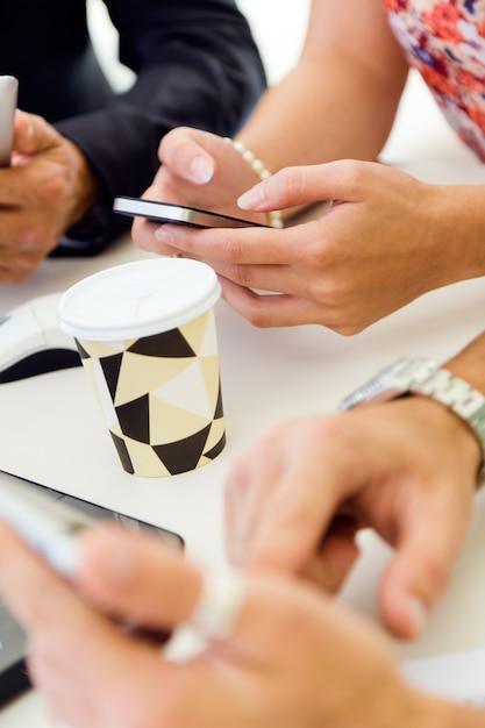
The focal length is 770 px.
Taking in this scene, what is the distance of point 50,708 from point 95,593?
0.12 m

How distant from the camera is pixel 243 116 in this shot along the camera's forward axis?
1.16 m

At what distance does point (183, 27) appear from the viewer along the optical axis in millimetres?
1163

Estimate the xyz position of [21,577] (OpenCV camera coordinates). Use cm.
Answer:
(-8, 8, 29)

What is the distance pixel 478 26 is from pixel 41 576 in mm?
691

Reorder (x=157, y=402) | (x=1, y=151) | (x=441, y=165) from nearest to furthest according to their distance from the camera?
1. (x=157, y=402)
2. (x=1, y=151)
3. (x=441, y=165)

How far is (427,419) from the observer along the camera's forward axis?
431 mm

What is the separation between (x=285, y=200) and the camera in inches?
24.3

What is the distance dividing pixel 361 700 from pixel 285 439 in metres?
0.13

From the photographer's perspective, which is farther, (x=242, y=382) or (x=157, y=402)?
(x=242, y=382)

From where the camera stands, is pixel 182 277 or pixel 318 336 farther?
pixel 318 336

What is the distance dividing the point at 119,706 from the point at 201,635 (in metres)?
0.04

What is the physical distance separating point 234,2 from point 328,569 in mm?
1077

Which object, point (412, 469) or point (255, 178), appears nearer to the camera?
point (412, 469)

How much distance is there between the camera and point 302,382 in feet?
2.06

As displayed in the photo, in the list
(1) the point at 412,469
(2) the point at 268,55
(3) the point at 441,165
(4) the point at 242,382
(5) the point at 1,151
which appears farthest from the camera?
(2) the point at 268,55

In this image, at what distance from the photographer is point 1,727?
0.39 meters

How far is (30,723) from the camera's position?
15.3 inches

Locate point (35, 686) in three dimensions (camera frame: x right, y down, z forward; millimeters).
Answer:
(-107, 166, 399)

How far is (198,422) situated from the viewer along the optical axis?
0.53 m

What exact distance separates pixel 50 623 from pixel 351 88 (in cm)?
80

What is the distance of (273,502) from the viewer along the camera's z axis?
1.14ft

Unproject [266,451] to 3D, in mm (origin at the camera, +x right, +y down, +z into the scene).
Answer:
(12, 42, 373)
